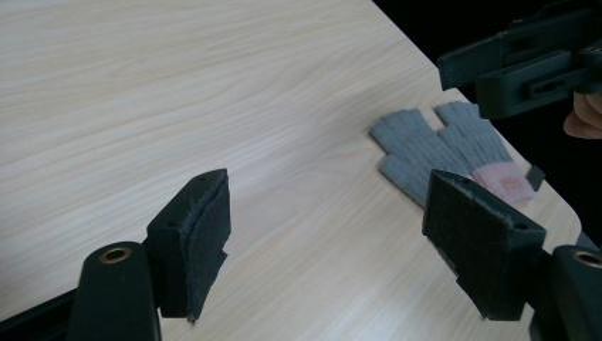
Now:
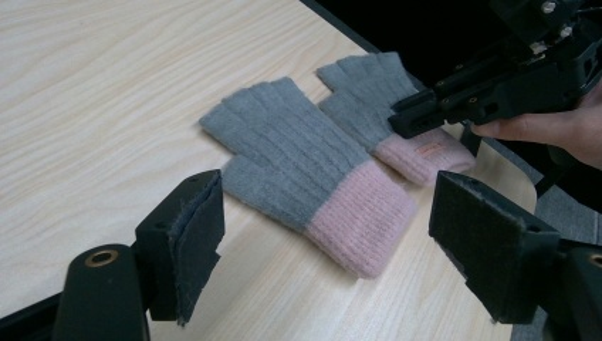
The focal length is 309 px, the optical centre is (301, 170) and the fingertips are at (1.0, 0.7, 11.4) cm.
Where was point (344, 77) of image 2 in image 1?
[453, 115]
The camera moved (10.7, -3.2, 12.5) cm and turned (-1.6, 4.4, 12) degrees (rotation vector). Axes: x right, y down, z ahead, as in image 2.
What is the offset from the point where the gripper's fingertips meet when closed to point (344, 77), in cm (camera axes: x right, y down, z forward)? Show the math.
Same point in image 1: (453, 115)
Lens distortion: small
Without the rotation = (453, 115) rotated by (1.6, -4.4, -12) degrees = (411, 81)
Shift in x = 411 − 344 = 67 px
Pixels from centre = 411 − 301 = 110 px
Depth = (focal length × move right − pixels from centre × move ahead) / shift = (309 × 10.7 − 110 × 12.5) / 67 = (3306.3 − 1375) / 67 = 1931.3 / 67 = 28.8 cm
Right of the camera = (x − centre x) × depth / focal length = (344 − 301) × 28.8 / 309 = 4.0 cm
Down from the camera = (y − centre y) × depth / focal length = (77 − 170) × 28.8 / 309 = -8.7 cm
From the fingertips = (right, down, depth) − fingertips = (4.0, -8.7, 28.8) − (1.0, 0.7, 11.4) = (3.0, -9.4, 17.4) cm
Would closing now pinch that exact spot? no
